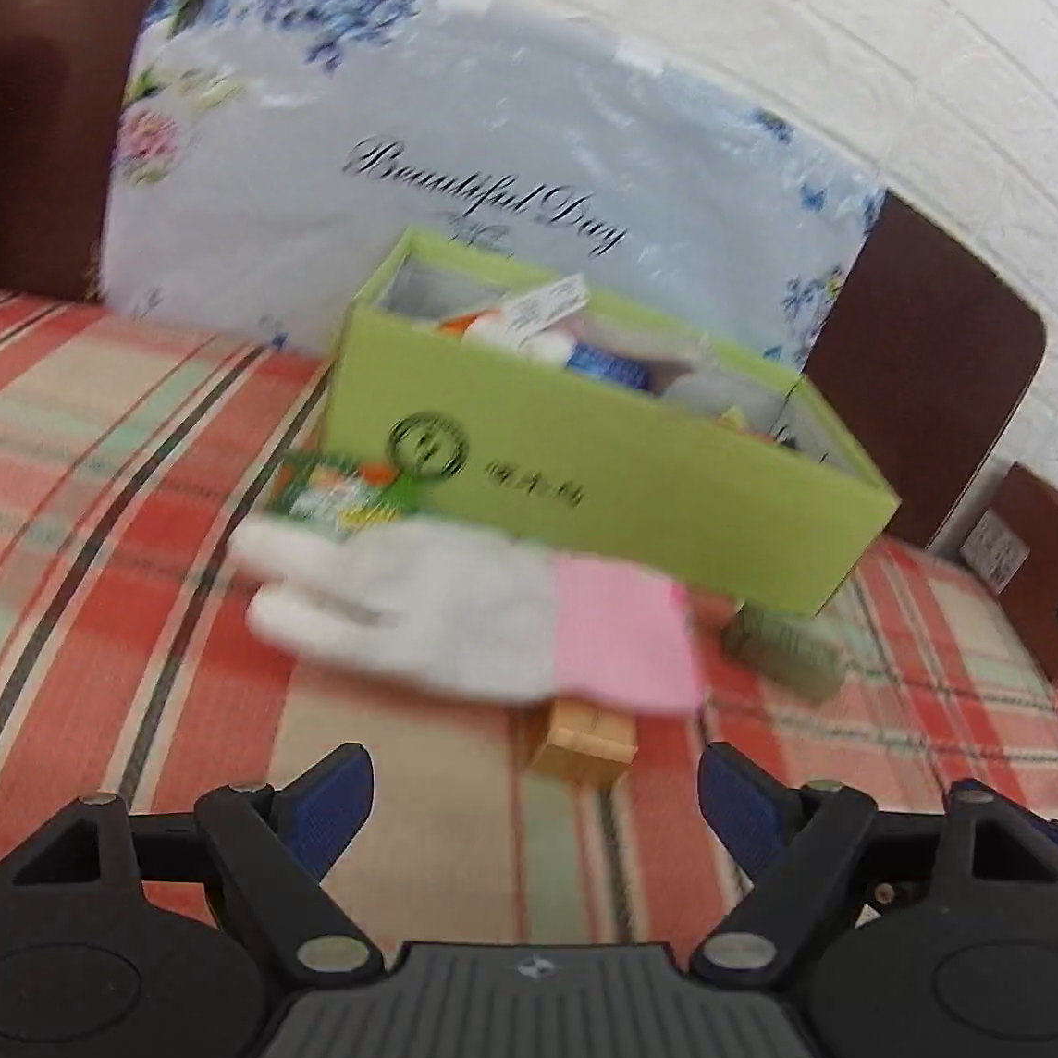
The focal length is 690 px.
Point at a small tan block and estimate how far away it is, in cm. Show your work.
Pixel: (582, 747)
Opposite edges: (568, 783), (591, 703)
Apparent size = √((591 - 568)² + (783 - 703)²) = 83 px
Physical size ≈ 2.9 cm
Depth = focal length · physical size / apparent size = 690 · 2.9 / 83 = 24.1 cm
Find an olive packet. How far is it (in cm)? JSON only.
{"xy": [785, 650], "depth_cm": 31.0}
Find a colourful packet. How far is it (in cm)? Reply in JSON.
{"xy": [332, 498], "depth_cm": 27.1}
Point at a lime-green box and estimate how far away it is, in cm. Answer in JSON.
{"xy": [609, 479], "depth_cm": 30.8}
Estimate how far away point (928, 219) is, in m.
0.376
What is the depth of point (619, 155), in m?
0.350
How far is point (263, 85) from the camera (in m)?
0.301
